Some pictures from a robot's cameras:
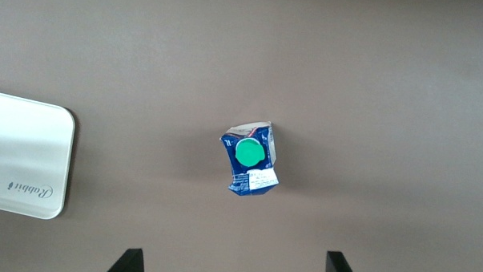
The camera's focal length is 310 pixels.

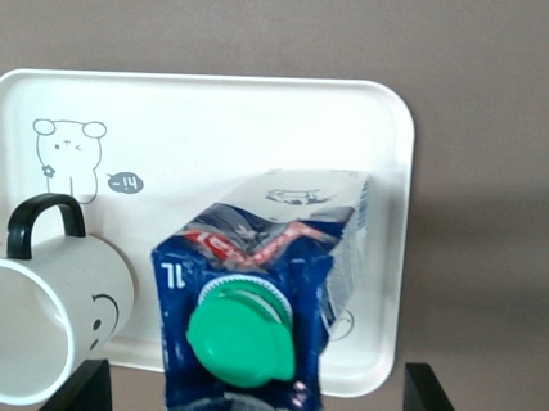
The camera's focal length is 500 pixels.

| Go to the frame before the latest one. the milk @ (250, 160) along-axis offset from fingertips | 21 cm |
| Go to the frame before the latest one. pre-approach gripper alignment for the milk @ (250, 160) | right: 0 cm / up: 2 cm |
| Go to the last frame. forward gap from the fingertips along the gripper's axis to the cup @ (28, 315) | 19 cm |
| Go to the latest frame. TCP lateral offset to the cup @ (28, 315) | left: 18 cm |
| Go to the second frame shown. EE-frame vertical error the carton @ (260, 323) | up: 2 cm |
